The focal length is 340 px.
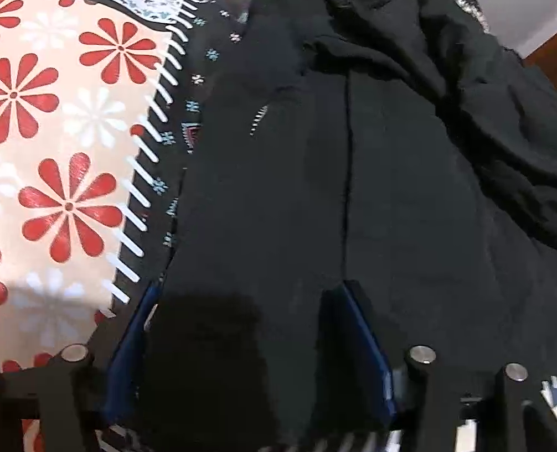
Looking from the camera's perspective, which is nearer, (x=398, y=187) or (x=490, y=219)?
(x=398, y=187)

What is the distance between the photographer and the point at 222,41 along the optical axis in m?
0.165

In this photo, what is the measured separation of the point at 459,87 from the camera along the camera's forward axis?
187 millimetres

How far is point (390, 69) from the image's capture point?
0.181 metres

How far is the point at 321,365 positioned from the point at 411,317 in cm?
4.7

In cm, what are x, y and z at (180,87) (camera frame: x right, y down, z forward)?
(-4.5, -6.5, 14.4)

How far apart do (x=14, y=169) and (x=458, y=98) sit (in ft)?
0.797

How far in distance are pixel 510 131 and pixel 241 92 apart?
0.617 ft

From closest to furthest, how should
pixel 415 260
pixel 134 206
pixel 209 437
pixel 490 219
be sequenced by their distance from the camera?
pixel 209 437 < pixel 134 206 < pixel 415 260 < pixel 490 219

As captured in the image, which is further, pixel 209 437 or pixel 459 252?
pixel 459 252

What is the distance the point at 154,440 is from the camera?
0.312 ft

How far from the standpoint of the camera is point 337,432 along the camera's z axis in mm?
108

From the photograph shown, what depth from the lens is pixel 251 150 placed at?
13.9cm

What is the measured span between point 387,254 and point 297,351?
0.193 ft

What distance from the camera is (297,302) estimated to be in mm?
122

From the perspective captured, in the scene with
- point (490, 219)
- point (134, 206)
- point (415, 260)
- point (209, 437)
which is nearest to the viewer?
point (209, 437)

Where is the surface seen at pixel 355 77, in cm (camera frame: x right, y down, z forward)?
(4.4, -8.1, 17.2)

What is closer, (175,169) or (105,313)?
(105,313)

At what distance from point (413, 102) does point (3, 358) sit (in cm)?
23.7

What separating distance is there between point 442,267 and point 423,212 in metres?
0.028

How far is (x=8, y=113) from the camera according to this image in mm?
95

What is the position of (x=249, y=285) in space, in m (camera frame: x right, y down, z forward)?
(-0.010, 0.021, 0.119)

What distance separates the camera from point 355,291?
0.111m
